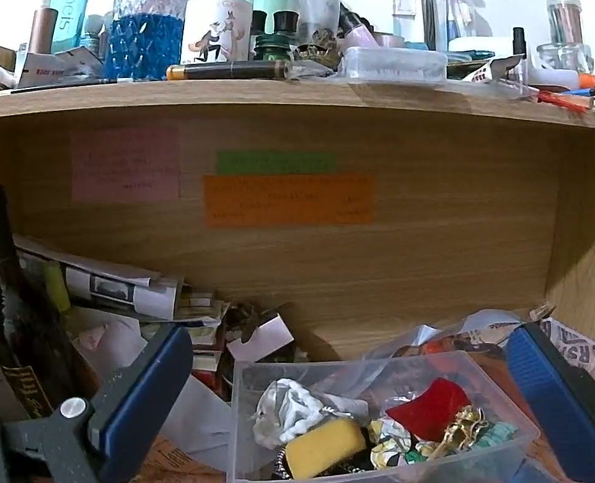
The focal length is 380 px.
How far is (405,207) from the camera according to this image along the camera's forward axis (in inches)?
19.00

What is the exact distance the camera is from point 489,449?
0.803 feet

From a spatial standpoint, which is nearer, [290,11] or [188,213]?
[290,11]

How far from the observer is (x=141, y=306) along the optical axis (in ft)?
1.112

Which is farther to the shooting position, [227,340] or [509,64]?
[227,340]

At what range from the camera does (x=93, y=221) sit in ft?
1.435

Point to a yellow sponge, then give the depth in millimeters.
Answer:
(326,448), 274 millimeters

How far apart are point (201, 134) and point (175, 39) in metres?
0.189

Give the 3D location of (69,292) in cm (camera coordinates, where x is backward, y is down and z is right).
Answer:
(-32.2, 5.2, -22.4)

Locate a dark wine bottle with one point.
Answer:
(16, 314)

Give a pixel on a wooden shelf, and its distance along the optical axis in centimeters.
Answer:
(289, 101), 22.2 centimeters

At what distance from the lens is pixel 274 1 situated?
320 mm

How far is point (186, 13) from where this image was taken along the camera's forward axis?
0.773 feet

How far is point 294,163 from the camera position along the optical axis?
450 mm

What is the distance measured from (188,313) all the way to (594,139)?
0.583 metres

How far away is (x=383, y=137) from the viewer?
0.452 meters

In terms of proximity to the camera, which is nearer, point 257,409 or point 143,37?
point 143,37

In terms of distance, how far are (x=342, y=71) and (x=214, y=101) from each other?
0.081m

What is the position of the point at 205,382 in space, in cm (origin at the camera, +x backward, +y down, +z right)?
(-39.0, 15.4, -10.4)

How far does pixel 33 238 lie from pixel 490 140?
64.1cm
